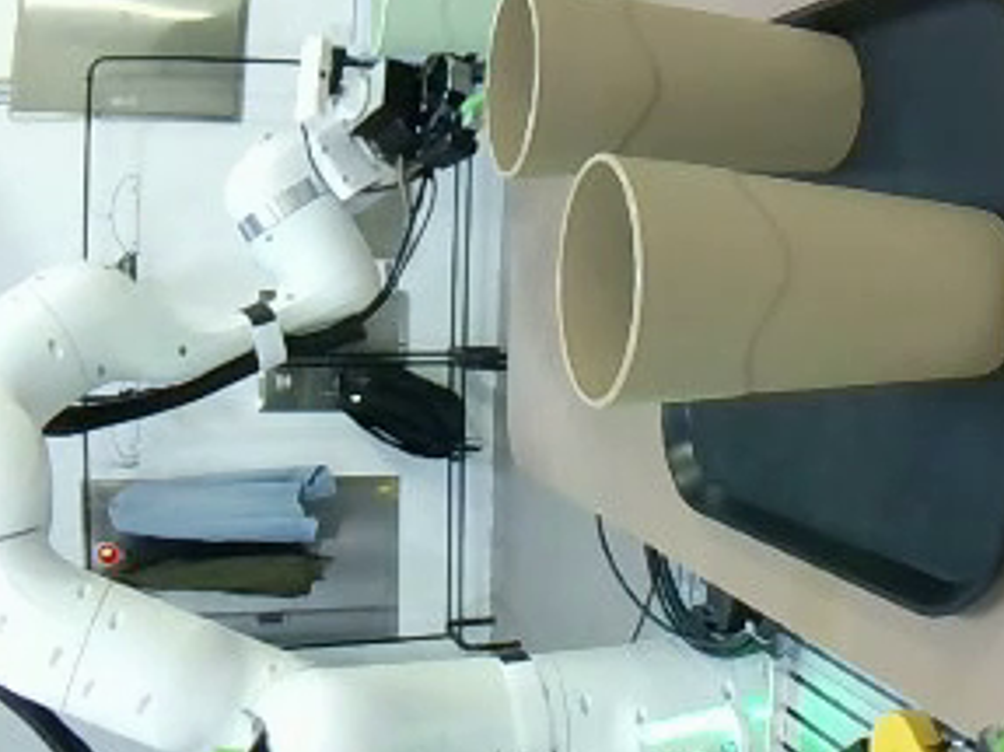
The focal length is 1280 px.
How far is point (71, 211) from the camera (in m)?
3.846
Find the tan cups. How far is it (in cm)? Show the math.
Pixel: (788, 278)
Opposite edges: (785, 180), (785, 393)
Size in the image = 393 - 180 = 213 px
Actual size ~ 7.3 cm
Distance from the camera = focal length * actual size / size in the image = 1280 * 7.3 / 213 = 43.9 cm
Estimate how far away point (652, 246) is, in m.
0.391
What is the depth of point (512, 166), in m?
0.555
